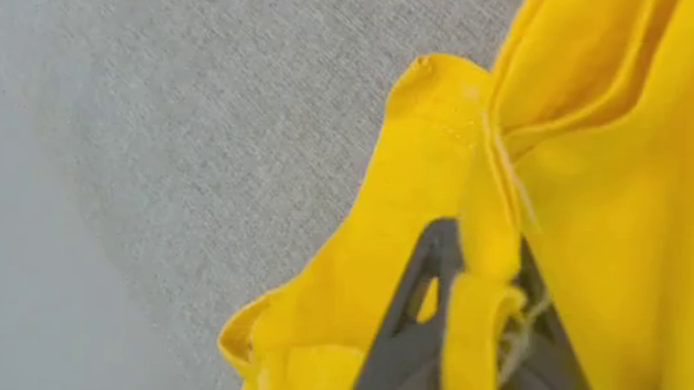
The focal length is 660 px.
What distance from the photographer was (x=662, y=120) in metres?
0.115

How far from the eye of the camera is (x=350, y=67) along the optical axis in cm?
17.9

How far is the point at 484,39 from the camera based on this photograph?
15.5cm

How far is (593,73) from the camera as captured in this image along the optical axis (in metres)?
0.119

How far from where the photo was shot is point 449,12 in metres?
0.162

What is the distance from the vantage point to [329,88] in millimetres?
182

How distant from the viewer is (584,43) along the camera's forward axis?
0.119 meters

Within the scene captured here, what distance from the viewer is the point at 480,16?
15.6cm
